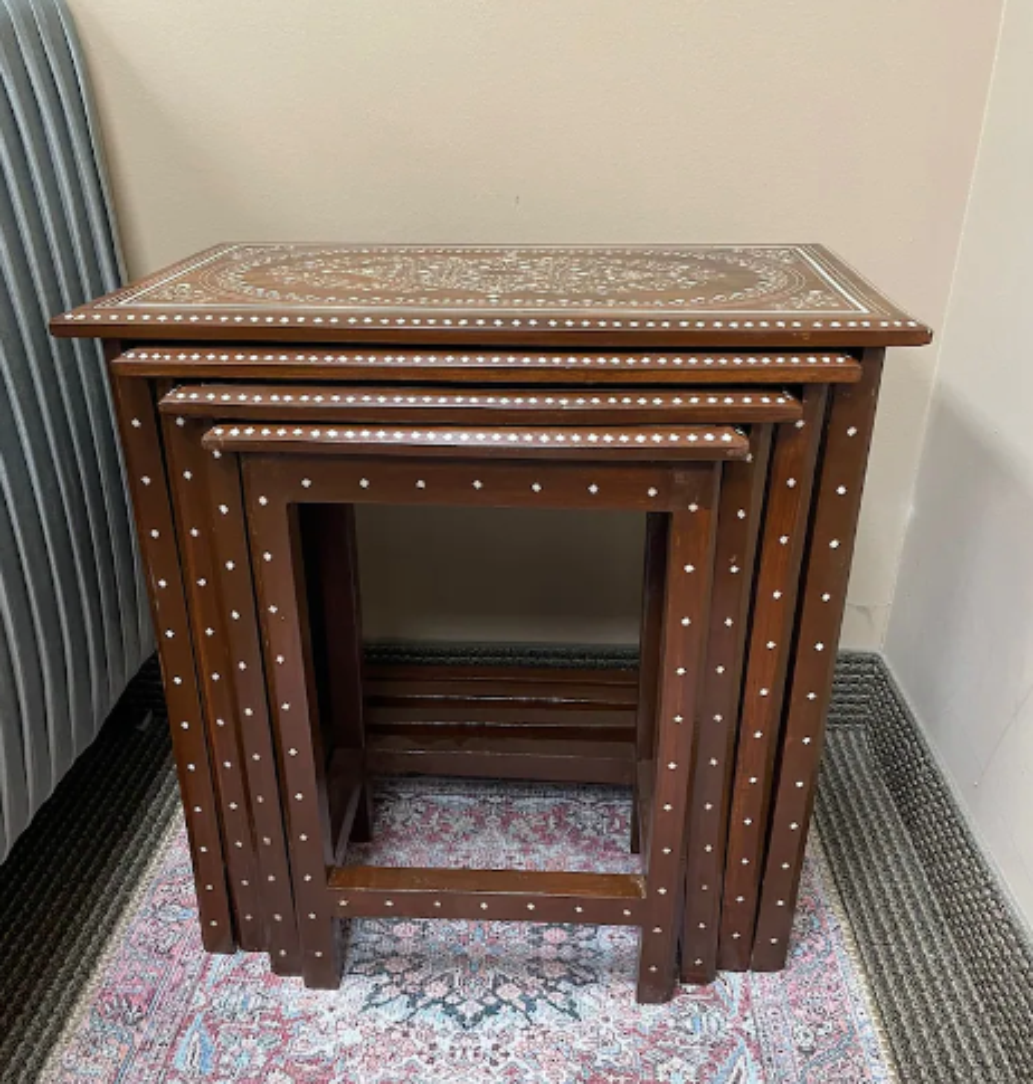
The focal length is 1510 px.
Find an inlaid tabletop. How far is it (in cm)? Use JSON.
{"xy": [501, 298], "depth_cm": 106.2}
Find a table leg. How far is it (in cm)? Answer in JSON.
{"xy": [814, 655], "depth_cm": 110.2}
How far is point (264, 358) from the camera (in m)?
1.004
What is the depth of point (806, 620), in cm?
109.1
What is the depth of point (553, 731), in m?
1.388
